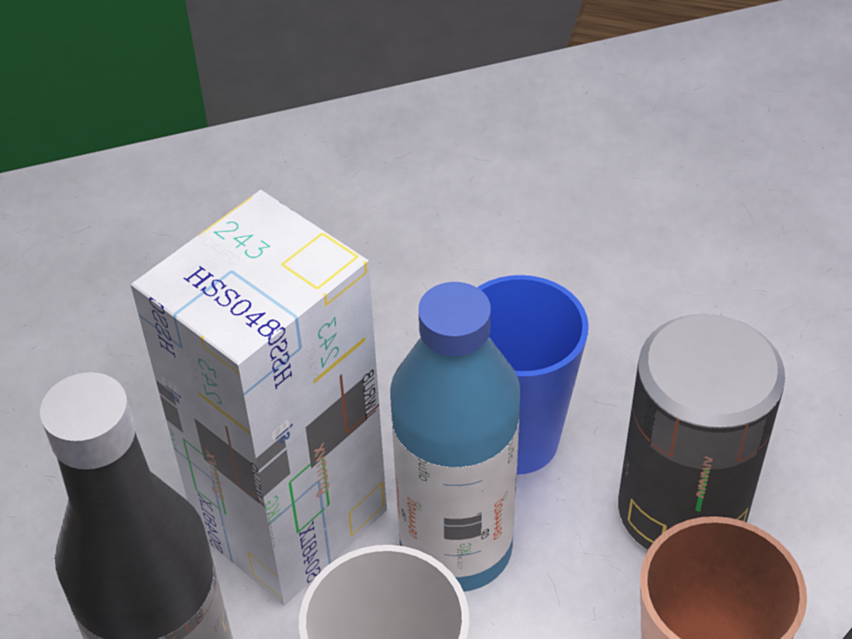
[request] Would you say the surface at column 458, row 585 or the bottle located at column 125, row 526 is farther from the camera?
[reply] the surface at column 458, row 585
[request] Would you say the surface at column 513, row 285 or the box located at column 269, row 388 is farther from the camera?
[reply] the surface at column 513, row 285
[request] Would you say the surface at column 336, row 12 or the can located at column 698, row 423 is farther from the camera?
[reply] the surface at column 336, row 12
